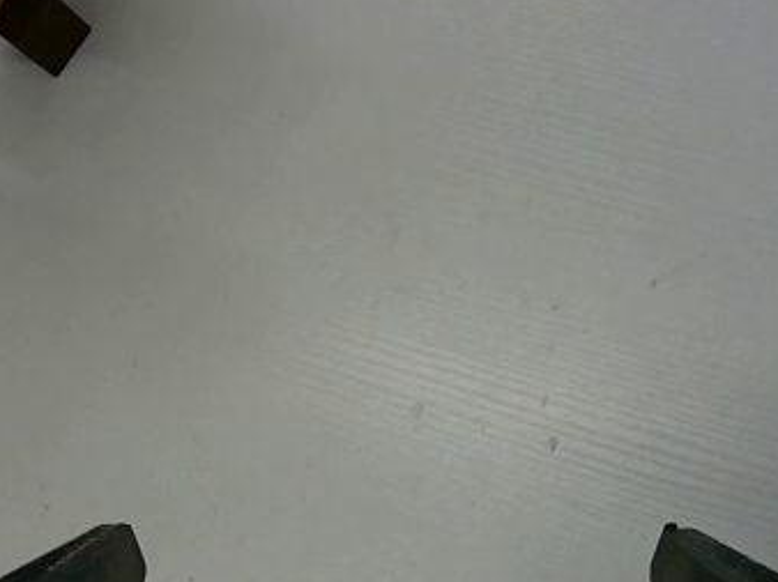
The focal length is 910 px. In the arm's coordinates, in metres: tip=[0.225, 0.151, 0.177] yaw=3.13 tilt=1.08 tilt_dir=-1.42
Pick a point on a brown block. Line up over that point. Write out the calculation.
Brown block: at (37, 21)
Where the gripper would land: (557, 576)
Gap right in the picture ≈ -0.219 m
Gap up in the picture ≈ 0.251 m
Picture right, in the arm's axes = (cos(yaw), sin(yaw)) = (cos(3.13), sin(3.13)) = (-1.000, 0.012)
Picture up, in the arm's axes = (-sin(yaw), cos(yaw)) = (-0.012, -1.000)
Move = gap right × picture right + gap up × picture up = -0.219 × (-1.000, 0.012) + 0.251 × (-0.012, -1.000) = (0.216, -0.254) m
Goal = tip + move = (0.225, 0.151) + (0.216, -0.254) = (0.441, -0.103) m
Distance to move = √(0.216² + (-0.254)²) = 0.333 m
Lined up already (within 0.02 m)? 0.333 ≥ 0.02, so no
